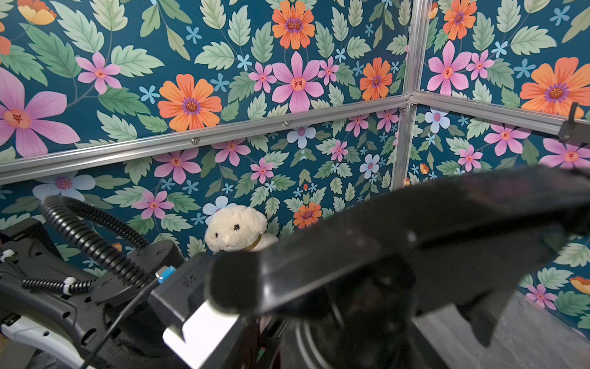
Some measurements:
how far is point 294,11 from point 168,164 in real life
=> 42.0 cm
In this image, which is closer: point 340,37 or point 393,336?
=> Point 393,336
Tell me the distance between the camera and point 168,164.
=> 54.7 cm
How far is point 94,90 from me, looking through this camera?
=> 44.8 cm
What is the depth value of point 294,11?
=> 52.1 cm
